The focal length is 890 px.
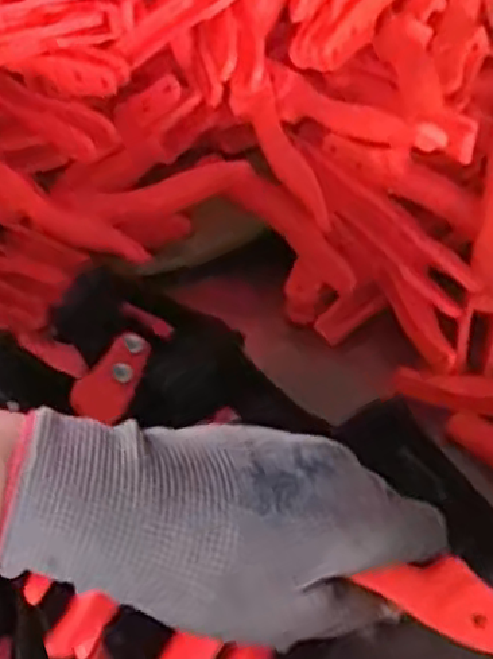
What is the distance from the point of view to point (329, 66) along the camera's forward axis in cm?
47.7

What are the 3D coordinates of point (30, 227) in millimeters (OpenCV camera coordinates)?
(-122, -57, 508)

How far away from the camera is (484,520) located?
39.1 cm

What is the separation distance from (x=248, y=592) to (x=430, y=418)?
197mm

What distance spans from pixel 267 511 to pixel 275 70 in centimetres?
29.4

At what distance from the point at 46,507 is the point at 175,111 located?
0.316 metres

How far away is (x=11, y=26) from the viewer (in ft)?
1.614

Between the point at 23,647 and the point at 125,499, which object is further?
the point at 23,647

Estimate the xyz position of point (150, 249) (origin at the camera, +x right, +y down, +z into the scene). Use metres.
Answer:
(-0.054, -0.043, 0.498)

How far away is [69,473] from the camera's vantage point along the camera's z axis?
258 millimetres

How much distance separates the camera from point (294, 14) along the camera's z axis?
49.0cm

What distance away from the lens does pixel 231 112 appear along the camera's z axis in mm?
513

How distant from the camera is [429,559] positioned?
0.307m

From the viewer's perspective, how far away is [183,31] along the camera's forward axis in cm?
51.8

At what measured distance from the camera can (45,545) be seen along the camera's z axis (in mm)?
250

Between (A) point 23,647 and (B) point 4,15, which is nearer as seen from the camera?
(A) point 23,647

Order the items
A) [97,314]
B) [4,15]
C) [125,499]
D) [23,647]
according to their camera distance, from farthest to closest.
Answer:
1. [4,15]
2. [97,314]
3. [23,647]
4. [125,499]

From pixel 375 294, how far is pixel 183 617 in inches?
9.84

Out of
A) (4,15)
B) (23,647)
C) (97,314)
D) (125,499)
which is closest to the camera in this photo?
(125,499)

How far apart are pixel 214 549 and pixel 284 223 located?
25.5 cm

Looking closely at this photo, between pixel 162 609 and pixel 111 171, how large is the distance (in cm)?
31.3

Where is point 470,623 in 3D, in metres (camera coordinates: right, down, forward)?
(0.077, 0.102, 0.301)
